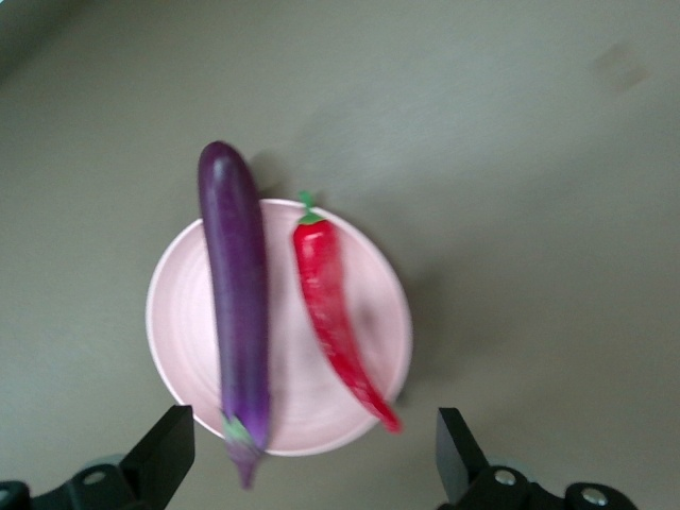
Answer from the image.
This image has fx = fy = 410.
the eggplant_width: 3.7 centimeters
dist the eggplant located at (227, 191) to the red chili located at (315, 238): 6.3 centimeters
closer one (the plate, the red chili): the red chili
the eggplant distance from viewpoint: 25.7 centimeters
